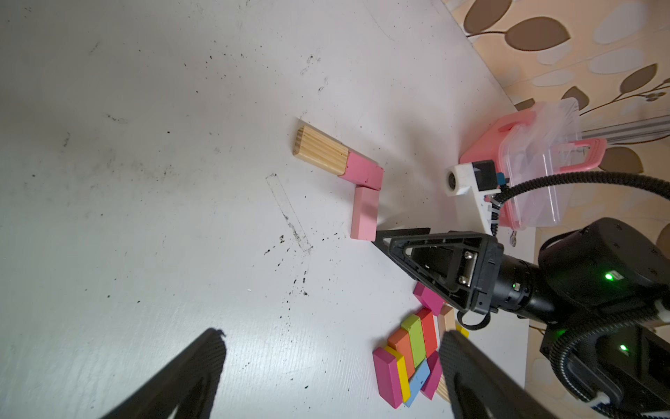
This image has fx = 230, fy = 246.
Query: Measure the gap from the fingertips to the pale pink block at (366, 197). (in cm) Roughly is fine. Write numbers in words.
Result: twenty centimetres
Query: How far off is the wood block at (317, 149) from the fingertips in each gripper direction, in cm? Roughly is fine. Write numbers in words.
Result: left two centimetres, up three centimetres, forward eighteen centimetres
